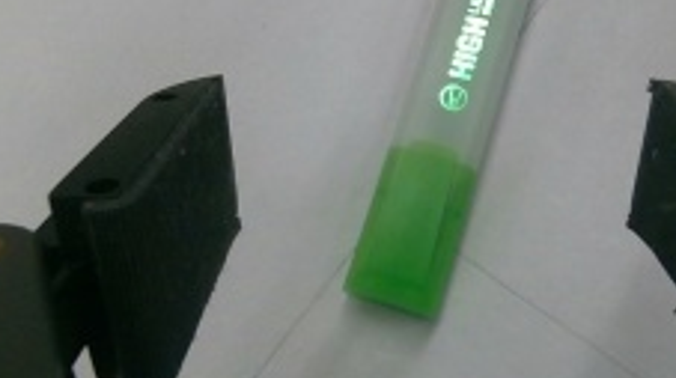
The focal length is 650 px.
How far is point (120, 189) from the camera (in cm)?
7.6
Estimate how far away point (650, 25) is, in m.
0.190
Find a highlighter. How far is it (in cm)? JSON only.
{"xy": [448, 126], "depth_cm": 16.9}
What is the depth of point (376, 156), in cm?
18.2
